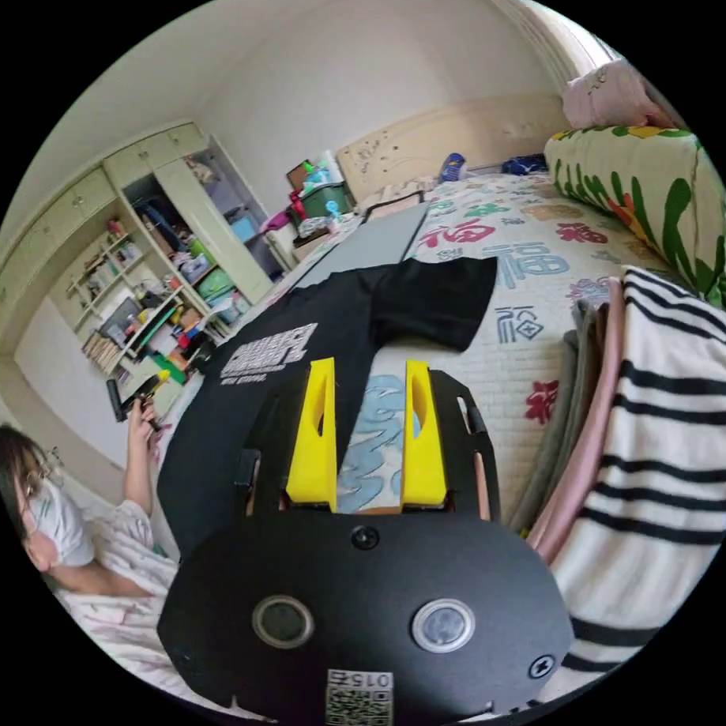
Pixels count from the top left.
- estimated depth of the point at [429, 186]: 1.765 m
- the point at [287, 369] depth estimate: 0.557 m
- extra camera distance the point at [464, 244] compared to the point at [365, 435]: 0.256 m
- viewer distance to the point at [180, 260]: 2.479 m
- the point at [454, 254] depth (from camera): 0.587 m
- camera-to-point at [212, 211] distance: 2.611 m
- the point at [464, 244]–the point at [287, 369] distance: 0.650 m
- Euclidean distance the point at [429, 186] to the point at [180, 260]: 3.484 m
